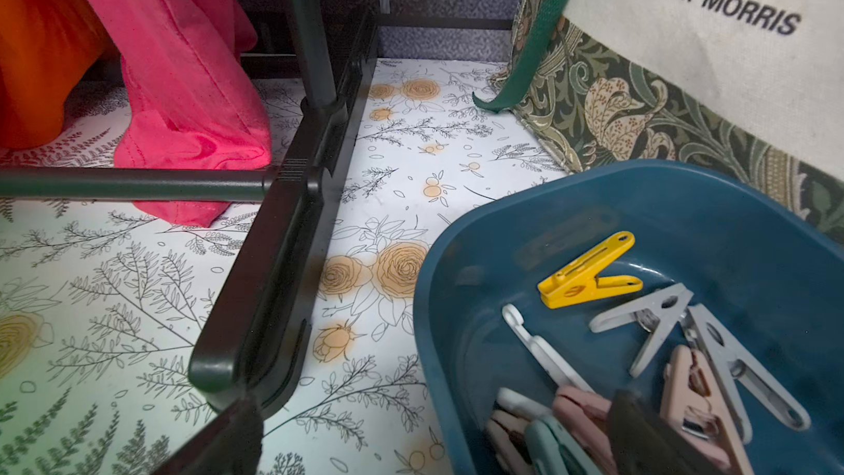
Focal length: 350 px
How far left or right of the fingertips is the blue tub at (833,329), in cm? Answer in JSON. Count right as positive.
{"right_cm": 15.8}
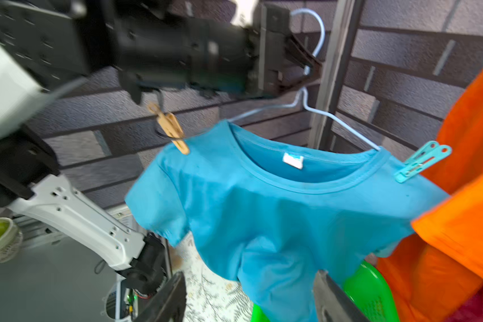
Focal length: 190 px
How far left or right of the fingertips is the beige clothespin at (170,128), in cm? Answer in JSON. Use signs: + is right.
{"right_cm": -10.8}
